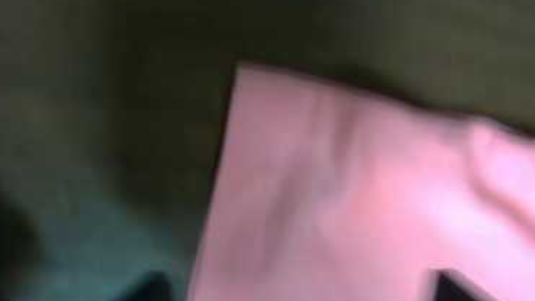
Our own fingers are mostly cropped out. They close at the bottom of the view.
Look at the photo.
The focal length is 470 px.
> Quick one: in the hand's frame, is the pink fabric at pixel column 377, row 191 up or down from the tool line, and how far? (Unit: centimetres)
3.1 down
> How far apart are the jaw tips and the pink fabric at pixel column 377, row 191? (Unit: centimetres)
9.5
